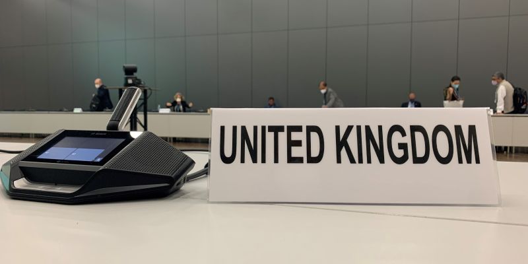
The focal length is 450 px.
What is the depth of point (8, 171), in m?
0.493
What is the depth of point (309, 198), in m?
0.470
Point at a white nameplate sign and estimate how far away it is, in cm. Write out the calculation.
Pixel: (353, 156)
Edge pixels: (210, 156), (494, 158)
Apparent size = sqrt((494 - 210)^2 + (158 - 156)^2) = 284 px
Actual size ≈ 30.2 cm
Depth = focal length * actual size / apparent size = 450 * 30.2 / 284 = 47.9 cm
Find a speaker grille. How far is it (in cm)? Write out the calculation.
Pixel: (149, 156)
Edge pixels: (101, 167), (190, 158)
Apparent size = sqrt((190 - 101)^2 + (167 - 158)^2) = 89 px
Actual size ≈ 9.7 cm
Depth = focal length * actual size / apparent size = 450 * 9.7 / 89 = 49.0 cm
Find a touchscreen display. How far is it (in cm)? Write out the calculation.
Pixel: (81, 149)
Edge pixels: (36, 157), (124, 140)
Apparent size = sqrt((124 - 36)^2 + (157 - 140)^2) = 90 px
Actual size ≈ 9.9 cm
Depth = focal length * actual size / apparent size = 450 * 9.9 / 90 = 49.5 cm
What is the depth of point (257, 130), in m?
0.493
